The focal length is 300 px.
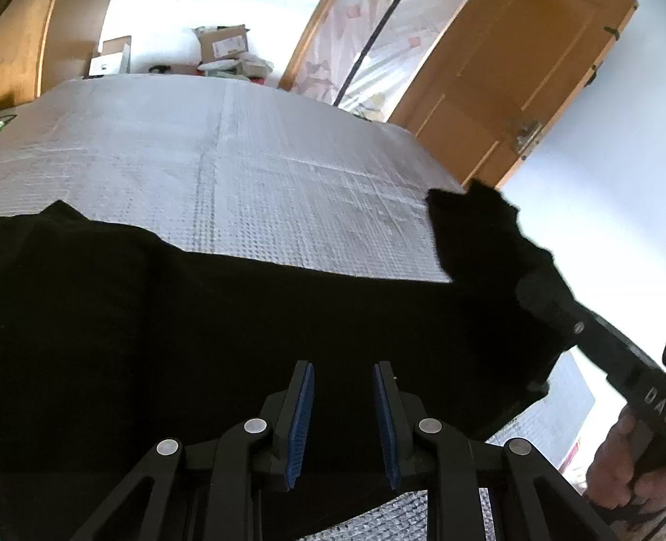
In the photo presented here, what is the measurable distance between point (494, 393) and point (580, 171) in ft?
4.274

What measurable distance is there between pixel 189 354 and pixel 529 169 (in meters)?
1.537

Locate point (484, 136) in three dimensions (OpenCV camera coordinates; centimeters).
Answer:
(68.3, -63.2, 113.5)

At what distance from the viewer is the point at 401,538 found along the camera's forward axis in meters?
0.113

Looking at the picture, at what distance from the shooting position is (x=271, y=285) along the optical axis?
182 millimetres

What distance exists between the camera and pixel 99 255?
4.58 inches

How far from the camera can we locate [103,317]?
103 mm

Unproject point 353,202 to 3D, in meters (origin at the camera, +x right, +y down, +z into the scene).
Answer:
(0.022, -0.075, 0.322)

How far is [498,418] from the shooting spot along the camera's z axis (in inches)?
7.68

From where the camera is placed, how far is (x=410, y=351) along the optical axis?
0.657 feet

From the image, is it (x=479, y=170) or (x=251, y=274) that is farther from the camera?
(x=479, y=170)

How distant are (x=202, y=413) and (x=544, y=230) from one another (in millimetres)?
1439

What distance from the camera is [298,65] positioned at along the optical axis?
1.189 m

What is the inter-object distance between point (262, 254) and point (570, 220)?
1.340 meters

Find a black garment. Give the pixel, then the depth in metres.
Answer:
[204, 327], 0.141 metres

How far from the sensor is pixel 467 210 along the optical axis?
151mm

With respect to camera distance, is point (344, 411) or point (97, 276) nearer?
point (97, 276)

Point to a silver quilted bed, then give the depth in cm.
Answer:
(234, 165), 28.2 cm

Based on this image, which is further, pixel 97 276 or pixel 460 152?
pixel 460 152
